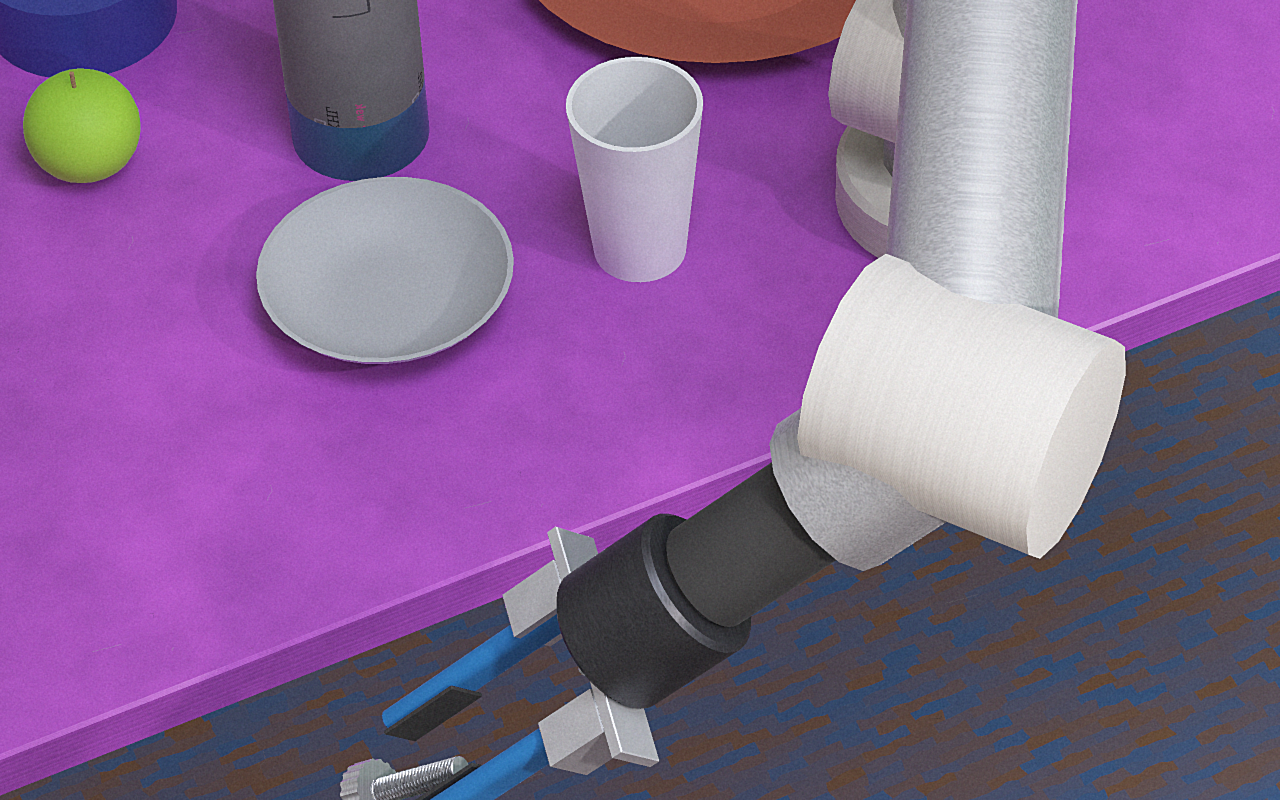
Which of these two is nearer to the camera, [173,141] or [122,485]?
[122,485]

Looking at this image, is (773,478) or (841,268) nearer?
(773,478)

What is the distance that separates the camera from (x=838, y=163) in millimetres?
1913

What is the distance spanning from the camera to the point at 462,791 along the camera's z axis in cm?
150.8

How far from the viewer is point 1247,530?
9.357ft

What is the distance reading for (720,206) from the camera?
193.9 cm

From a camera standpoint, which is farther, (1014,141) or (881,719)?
(881,719)

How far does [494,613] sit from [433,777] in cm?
128.9

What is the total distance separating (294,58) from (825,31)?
0.303 metres

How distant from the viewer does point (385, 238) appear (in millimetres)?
1921

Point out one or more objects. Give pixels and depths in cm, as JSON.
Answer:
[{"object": "cup", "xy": [636, 162], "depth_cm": 182.3}]

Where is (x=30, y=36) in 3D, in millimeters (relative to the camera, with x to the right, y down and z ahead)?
(-339, -202, 2001)

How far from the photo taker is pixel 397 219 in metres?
1.923

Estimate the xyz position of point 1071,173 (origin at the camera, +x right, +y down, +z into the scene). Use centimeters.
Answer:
(23.4, -12.3, 194.8)

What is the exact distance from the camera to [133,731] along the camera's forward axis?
1.739 m

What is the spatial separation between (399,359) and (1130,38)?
1.559ft

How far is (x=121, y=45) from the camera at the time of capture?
2012mm

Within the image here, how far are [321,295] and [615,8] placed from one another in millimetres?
265
